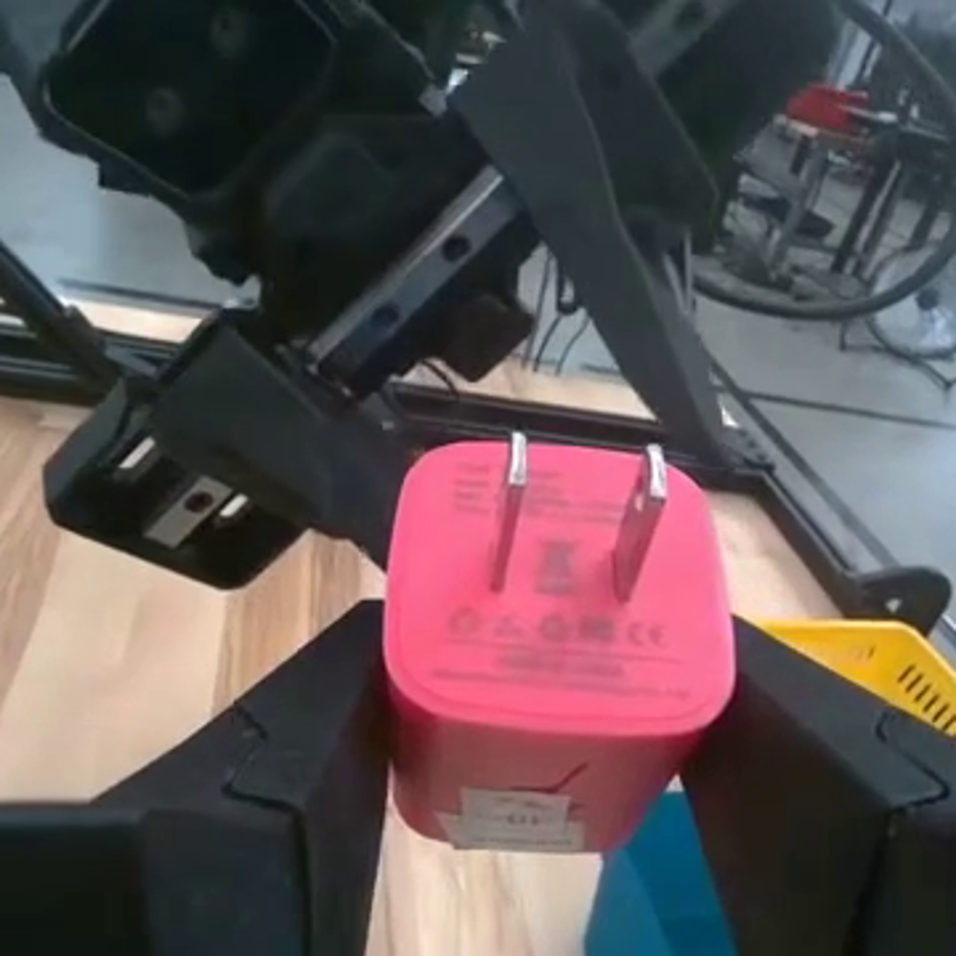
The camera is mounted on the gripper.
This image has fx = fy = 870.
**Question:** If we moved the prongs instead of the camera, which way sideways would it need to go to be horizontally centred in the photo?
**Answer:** Left

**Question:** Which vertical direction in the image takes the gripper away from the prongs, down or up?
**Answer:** Down

